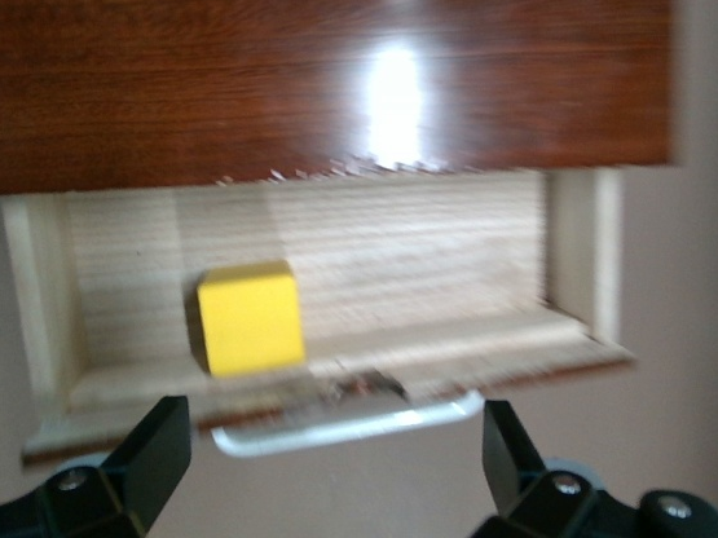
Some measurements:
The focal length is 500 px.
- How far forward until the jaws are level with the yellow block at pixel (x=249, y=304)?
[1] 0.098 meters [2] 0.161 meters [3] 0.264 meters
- 1
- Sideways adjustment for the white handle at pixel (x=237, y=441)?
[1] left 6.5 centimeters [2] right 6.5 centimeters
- 1
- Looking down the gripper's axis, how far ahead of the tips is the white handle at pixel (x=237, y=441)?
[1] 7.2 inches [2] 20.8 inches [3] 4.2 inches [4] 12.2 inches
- 3
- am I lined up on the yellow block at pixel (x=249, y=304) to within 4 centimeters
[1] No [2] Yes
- 1
